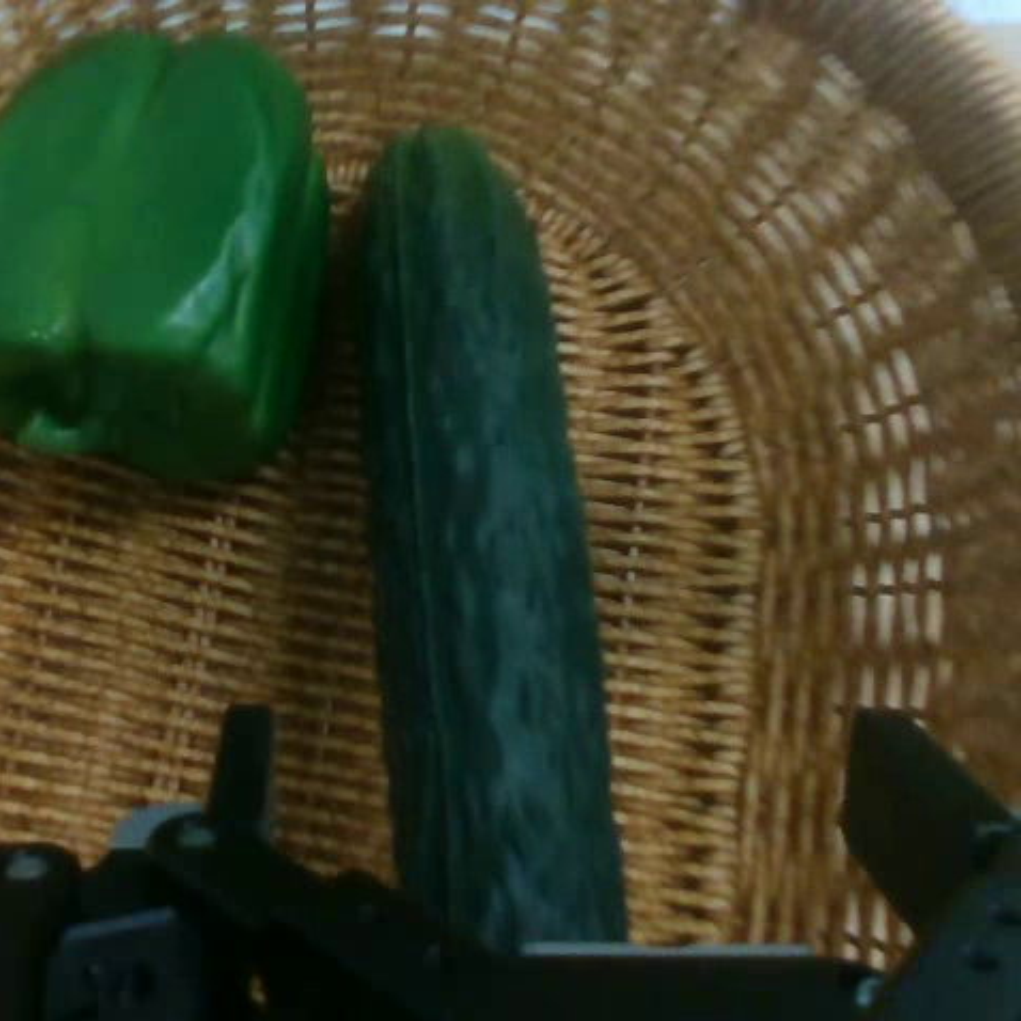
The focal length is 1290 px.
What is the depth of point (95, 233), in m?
0.227
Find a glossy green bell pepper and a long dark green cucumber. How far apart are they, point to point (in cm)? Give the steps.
Glossy green bell pepper: pixel (133, 244), depth: about 22.6 cm
Long dark green cucumber: pixel (479, 537), depth: about 21.3 cm
Gap in the image plane: about 7.8 cm
Depth gap = 22.6 - 21.3 = 1.3 cm
Distance = sqrt(gap in the image plane^2 + depth gap^2) = sqrt(7.8^2 + 1.3^2) = 7.9 cm
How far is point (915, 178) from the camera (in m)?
0.236
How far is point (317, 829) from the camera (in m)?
0.259
